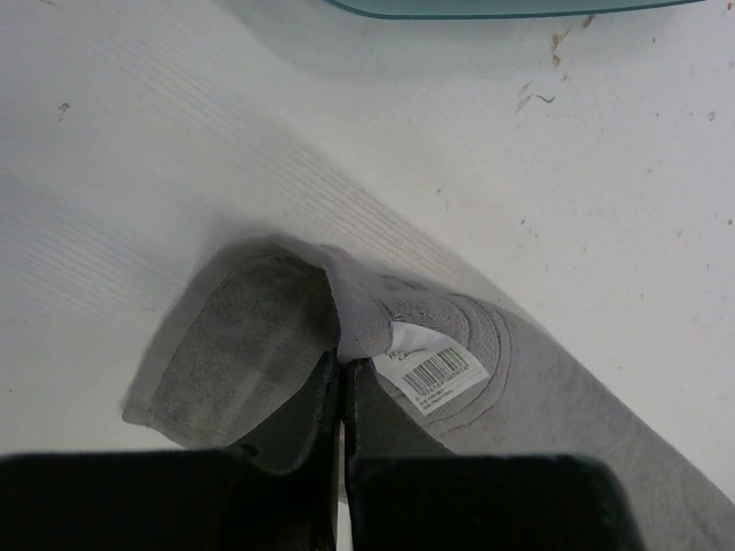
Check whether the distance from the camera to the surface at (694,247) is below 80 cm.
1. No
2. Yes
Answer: 2. Yes
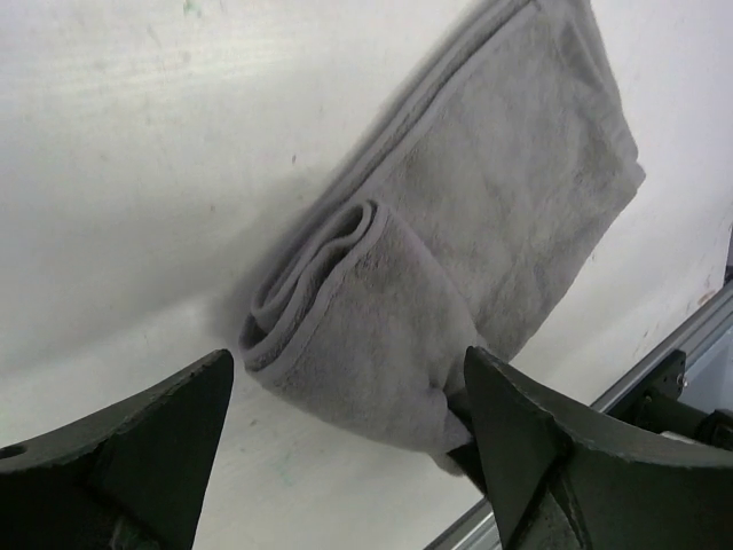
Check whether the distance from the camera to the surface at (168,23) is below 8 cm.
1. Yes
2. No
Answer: 2. No
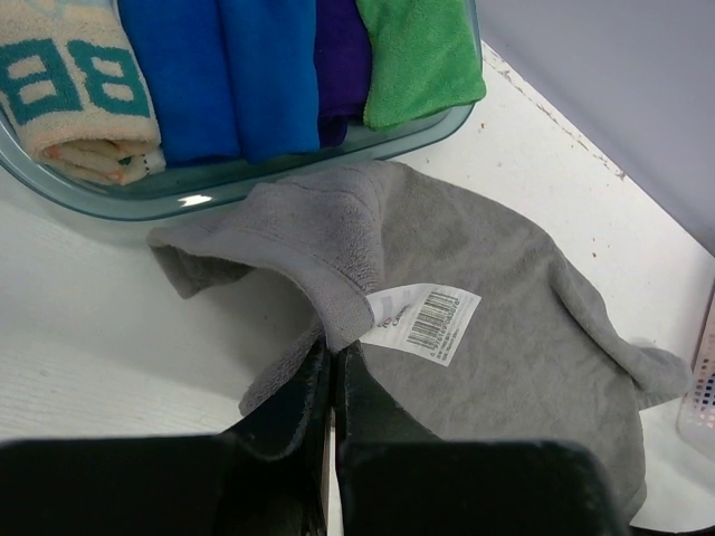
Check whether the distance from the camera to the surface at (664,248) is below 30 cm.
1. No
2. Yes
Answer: 1. No
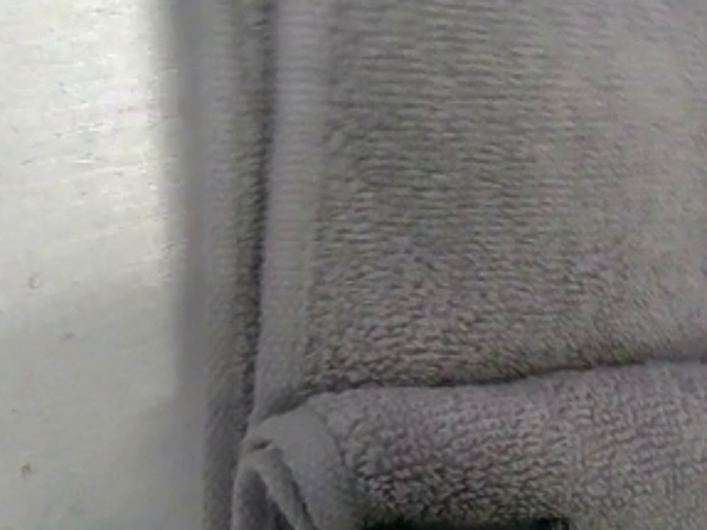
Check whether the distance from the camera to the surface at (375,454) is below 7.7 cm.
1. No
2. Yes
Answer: 1. No
